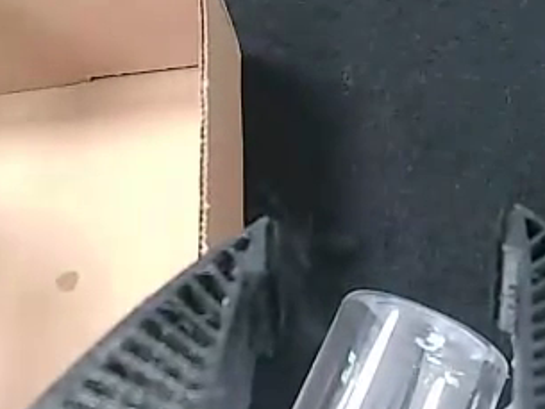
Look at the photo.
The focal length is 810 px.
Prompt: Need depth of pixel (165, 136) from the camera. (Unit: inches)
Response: 10.0 in

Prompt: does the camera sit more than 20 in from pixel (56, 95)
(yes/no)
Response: no

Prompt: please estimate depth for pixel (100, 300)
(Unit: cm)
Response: 23.4 cm

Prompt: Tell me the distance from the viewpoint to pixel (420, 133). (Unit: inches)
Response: 9.3 in

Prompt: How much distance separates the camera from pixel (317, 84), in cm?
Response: 25.3 cm

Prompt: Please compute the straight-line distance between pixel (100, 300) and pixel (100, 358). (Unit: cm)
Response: 13.3 cm

